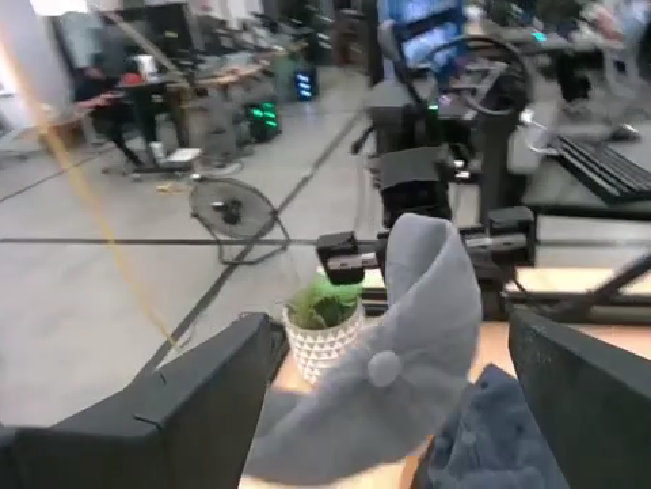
What's the camera depth reading for the point at column 526, row 375? Reply in plain English.
Answer: About 9.5 centimeters from the camera.
Tell me the distance between the camera and the point at column 167, row 256. Reply in plain English.
Answer: 319.0 centimeters or so.
What is the Euclidean distance between the point at column 628, row 147 and the cap at pixel column 408, row 341? Reply in plain English.
Answer: Somewhere around 130.2 centimeters.
closest to cam between the point at column 494, row 74 and the cap at pixel column 408, row 341? Reply in plain English.
Answer: The cap at pixel column 408, row 341 is nearer.
What is the distance between the camera and the point at column 29, row 242? Reply in plain English.
Answer: 380.2 centimeters from the camera.
does the point at column 345, row 291 sit closer to the lens than the point at column 628, row 147 does
Write 1 for yes and 0 for no.
Answer: 1
Judge whether the point at column 236, row 317 lies more than 600 centimeters away from the camera. Write 1 for yes and 0 for no.
Answer: 0
